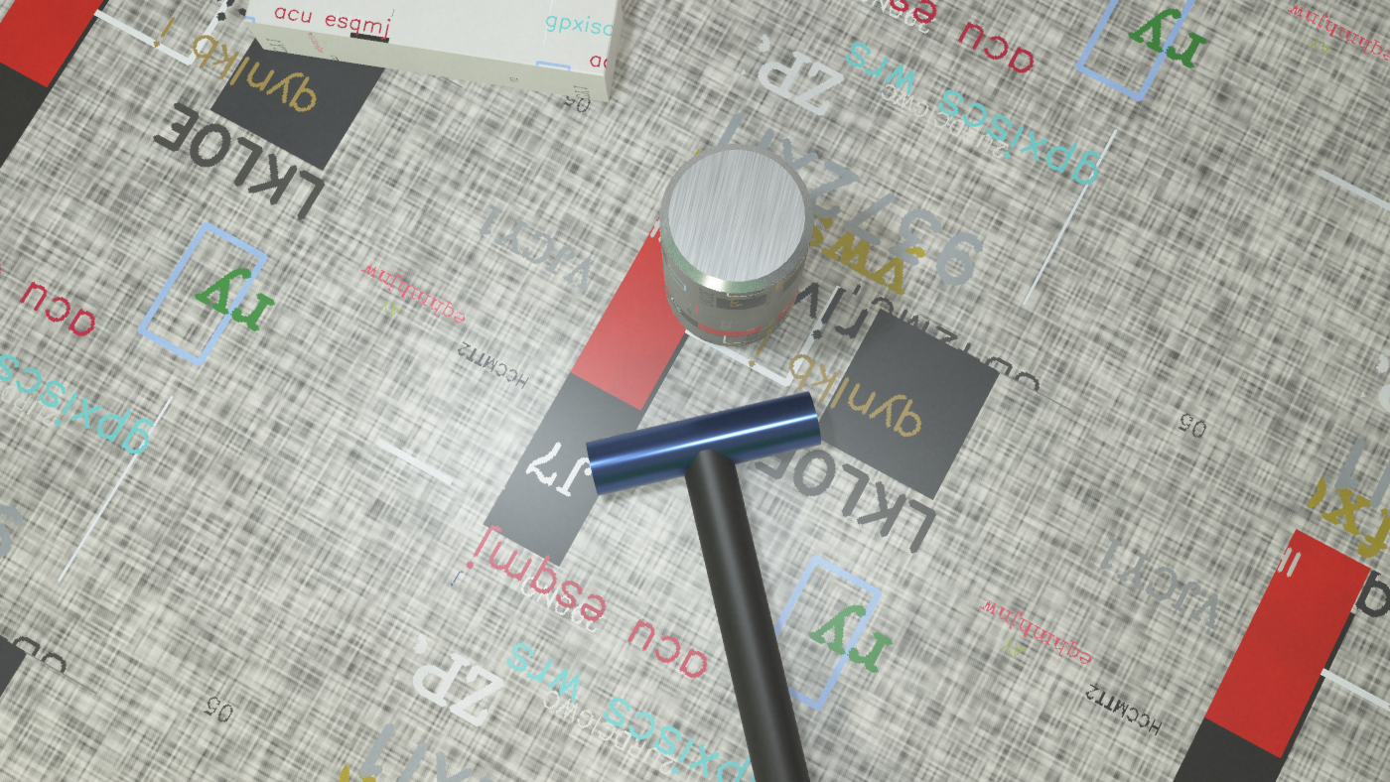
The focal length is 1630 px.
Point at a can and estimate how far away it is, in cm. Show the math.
Position in the image: (734, 242)
Edge pixels: (661, 245), (809, 245)
Span in pixels = 809 - 661 = 148 px
Real span: about 6.3 cm
Distance = focal length * real span / span in pixels = 1630 * 6.3 / 148 = 69.4 cm
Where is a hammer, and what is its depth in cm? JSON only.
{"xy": [728, 547], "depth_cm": 76.5}
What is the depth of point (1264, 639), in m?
0.782
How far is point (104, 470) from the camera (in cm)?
79.8
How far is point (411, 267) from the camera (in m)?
0.815
